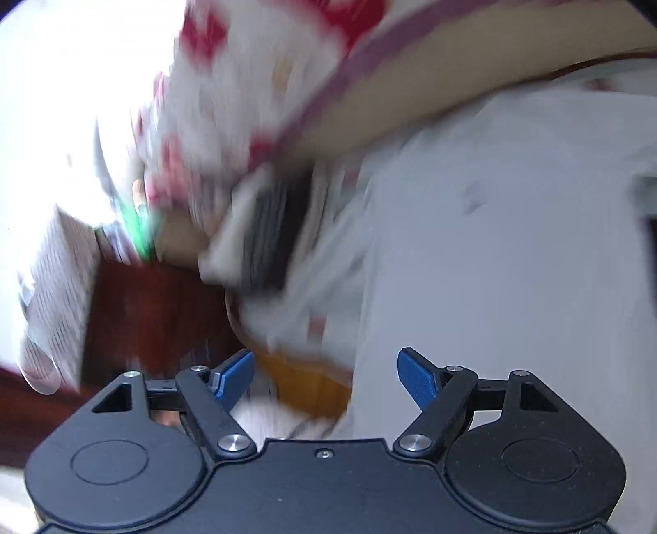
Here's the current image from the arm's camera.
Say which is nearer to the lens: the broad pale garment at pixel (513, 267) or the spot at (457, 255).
The broad pale garment at pixel (513, 267)
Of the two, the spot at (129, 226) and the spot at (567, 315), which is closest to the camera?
The spot at (567, 315)
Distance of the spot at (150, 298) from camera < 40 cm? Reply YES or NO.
NO
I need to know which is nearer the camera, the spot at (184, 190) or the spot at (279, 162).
The spot at (279, 162)
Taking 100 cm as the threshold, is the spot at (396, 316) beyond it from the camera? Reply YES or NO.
NO
